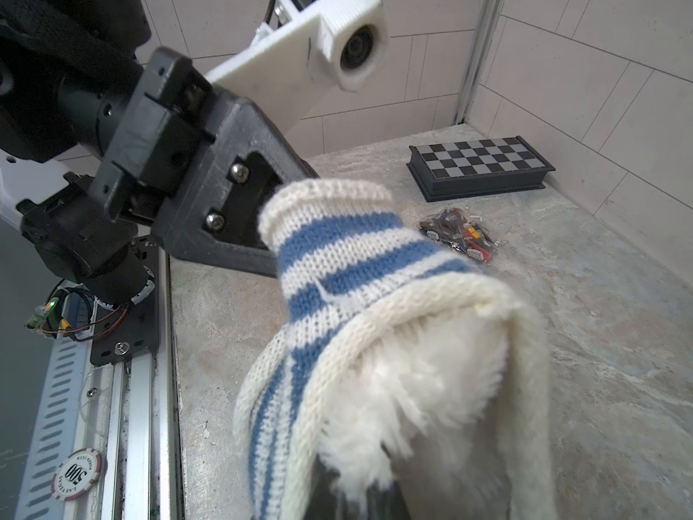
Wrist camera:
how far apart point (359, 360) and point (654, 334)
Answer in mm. 511
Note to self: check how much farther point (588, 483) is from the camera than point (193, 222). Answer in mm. 156
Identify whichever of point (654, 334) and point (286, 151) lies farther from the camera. point (654, 334)
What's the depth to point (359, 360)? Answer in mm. 79
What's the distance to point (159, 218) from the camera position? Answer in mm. 121
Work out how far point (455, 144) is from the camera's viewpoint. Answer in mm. 617
